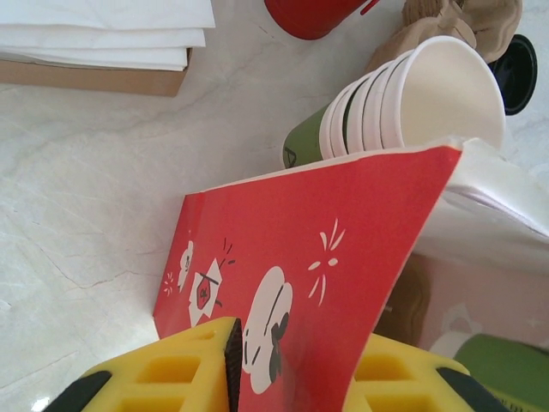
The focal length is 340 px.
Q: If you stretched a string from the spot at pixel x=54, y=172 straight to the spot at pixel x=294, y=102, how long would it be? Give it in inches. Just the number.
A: 8.8
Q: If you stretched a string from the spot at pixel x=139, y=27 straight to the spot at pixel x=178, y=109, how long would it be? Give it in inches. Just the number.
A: 3.1
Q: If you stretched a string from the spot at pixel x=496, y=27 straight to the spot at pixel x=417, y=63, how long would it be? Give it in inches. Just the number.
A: 9.4
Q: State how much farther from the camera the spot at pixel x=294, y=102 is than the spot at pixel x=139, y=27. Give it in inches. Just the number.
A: 4.5
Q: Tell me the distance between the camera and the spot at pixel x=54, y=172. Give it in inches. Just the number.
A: 10.2
